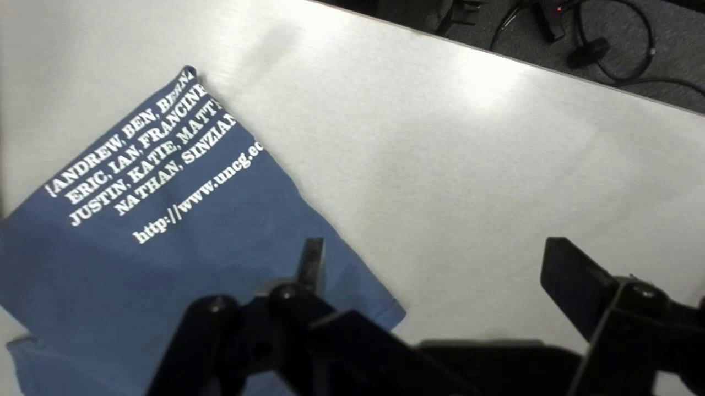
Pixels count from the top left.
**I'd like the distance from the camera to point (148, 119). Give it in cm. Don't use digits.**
Thirty-four centimetres

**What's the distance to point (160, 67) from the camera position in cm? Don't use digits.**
Thirty-four centimetres

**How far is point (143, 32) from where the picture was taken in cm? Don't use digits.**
Thirty-four centimetres

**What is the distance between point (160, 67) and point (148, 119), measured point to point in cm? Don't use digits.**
Five centimetres

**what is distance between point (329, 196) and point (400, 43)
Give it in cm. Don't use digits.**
Fourteen centimetres

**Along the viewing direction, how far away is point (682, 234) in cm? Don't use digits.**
Thirty-five centimetres

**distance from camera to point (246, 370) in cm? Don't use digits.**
Eleven centimetres

